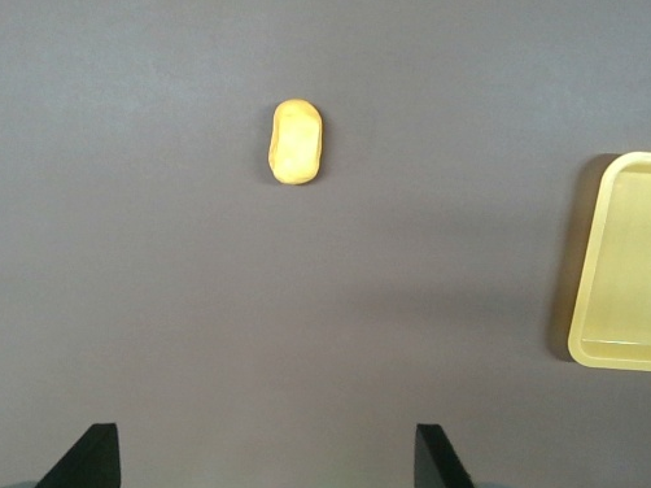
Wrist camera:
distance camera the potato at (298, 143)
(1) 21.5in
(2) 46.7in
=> 1
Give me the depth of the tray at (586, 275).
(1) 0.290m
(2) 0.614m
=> 2
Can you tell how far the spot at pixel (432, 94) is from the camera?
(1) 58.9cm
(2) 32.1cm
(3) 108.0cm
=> 1
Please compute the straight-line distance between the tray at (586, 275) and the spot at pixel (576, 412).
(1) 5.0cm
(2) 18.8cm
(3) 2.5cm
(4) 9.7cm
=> 2
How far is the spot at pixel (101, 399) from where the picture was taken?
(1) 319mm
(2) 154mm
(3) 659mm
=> 3
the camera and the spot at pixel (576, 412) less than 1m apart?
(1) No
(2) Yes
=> 2
